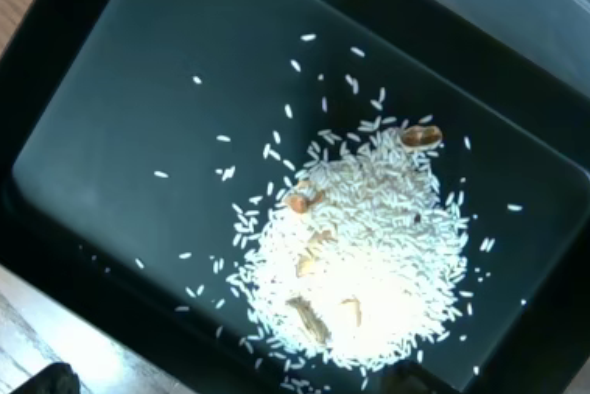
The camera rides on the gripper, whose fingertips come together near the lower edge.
Please say if the black tray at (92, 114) is on the left or right of the tool.
=> left
Determine the axial distance between the fingertips and the black tray. In centimeters, please. Number only.
=> 17.3
